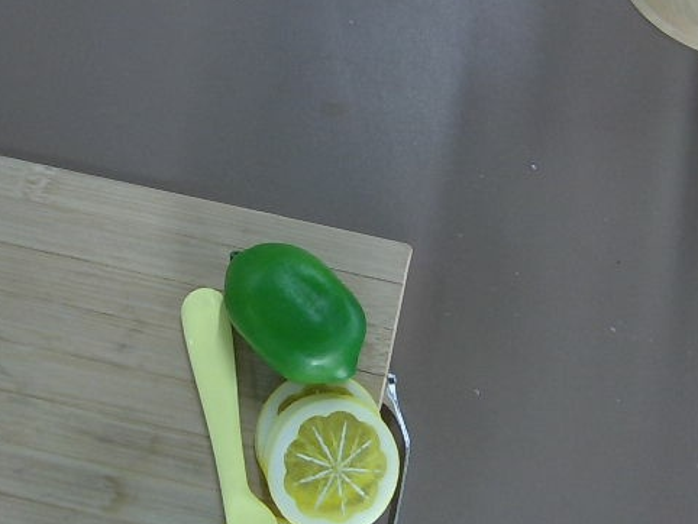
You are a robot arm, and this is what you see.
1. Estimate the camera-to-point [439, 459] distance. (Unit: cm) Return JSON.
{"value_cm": 32.9}
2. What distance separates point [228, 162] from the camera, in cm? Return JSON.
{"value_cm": 34.4}
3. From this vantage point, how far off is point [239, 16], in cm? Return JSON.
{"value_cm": 35.5}
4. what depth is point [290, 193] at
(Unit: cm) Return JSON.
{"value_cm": 34.3}
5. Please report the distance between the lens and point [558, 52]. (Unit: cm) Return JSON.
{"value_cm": 35.8}
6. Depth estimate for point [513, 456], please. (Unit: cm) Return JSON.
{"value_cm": 33.0}
